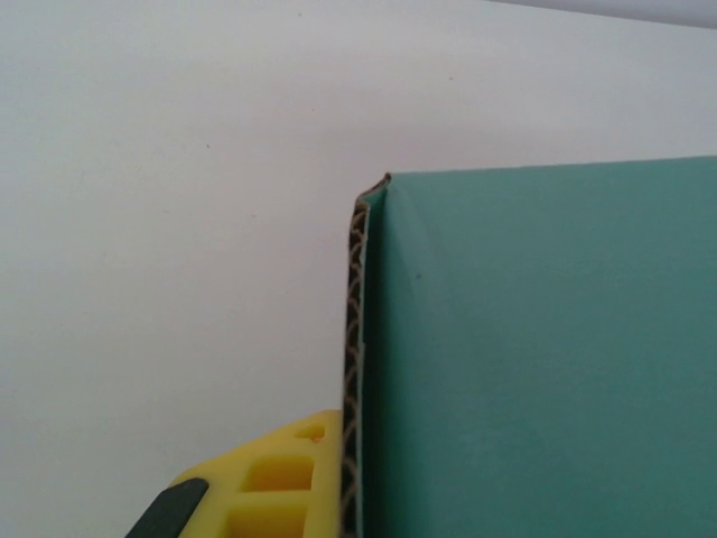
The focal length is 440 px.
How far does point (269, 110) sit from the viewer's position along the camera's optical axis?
30.0 centimetres

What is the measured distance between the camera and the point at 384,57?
340 mm

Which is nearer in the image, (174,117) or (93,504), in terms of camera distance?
(93,504)

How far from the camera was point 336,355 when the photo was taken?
0.771 ft

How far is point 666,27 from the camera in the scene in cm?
41.9

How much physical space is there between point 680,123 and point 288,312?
1.180 ft

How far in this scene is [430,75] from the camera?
1.114ft

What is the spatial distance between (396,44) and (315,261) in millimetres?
206

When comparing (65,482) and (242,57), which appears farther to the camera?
(242,57)

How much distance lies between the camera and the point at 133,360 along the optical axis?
218 mm

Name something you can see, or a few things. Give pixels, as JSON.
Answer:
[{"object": "teal panel", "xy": [538, 359]}]

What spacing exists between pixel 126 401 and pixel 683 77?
19.68 inches

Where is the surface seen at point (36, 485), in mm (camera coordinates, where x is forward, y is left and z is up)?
(190, 139, -95)

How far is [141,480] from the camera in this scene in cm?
19.7

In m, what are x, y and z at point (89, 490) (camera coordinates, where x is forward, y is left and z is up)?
(0.192, 0.117, -0.098)

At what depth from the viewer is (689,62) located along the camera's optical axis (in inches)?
15.74

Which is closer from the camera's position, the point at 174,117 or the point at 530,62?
the point at 174,117

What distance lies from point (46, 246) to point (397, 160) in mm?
214
